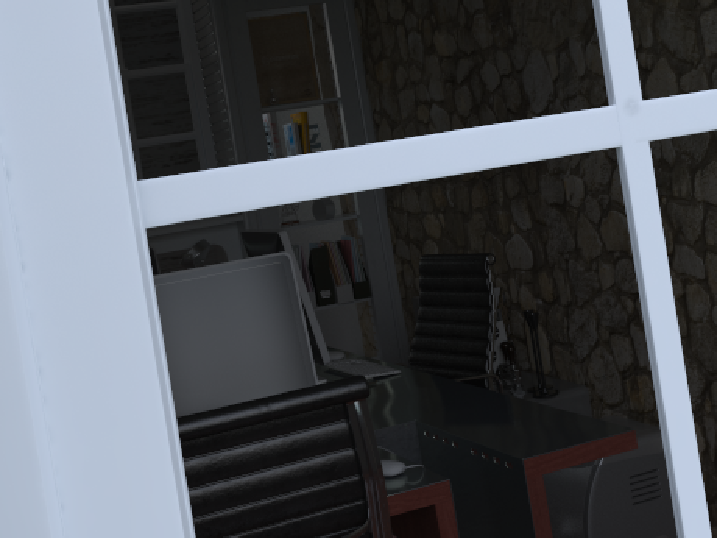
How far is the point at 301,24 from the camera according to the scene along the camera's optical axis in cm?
660

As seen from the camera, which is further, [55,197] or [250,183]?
[250,183]

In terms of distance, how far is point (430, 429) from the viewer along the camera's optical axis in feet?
11.0

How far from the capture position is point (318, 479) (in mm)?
2470

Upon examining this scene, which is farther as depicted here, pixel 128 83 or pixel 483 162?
pixel 128 83

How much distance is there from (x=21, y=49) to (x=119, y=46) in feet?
20.0

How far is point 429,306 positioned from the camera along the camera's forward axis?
15.5 feet

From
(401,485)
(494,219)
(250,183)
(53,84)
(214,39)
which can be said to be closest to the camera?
(53,84)

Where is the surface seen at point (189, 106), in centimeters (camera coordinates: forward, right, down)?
(667, -81, -78)

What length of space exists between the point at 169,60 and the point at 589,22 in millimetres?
2775

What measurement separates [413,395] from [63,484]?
10.5ft

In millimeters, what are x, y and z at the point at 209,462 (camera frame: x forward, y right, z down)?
(2396, -248, 323)

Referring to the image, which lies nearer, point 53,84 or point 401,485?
point 53,84

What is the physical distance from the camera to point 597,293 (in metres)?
4.73

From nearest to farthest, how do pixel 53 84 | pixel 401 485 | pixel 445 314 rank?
pixel 53 84 < pixel 401 485 < pixel 445 314

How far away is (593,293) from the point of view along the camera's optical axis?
4.76 metres

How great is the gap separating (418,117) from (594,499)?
87.3 inches

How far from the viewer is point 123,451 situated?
2.09ft

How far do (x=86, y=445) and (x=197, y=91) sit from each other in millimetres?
6126

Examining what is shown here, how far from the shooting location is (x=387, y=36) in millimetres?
6181

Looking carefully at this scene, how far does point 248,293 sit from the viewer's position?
121 inches

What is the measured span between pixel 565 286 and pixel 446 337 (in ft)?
1.91

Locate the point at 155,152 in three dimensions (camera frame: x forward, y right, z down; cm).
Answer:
(663, -96, -56)
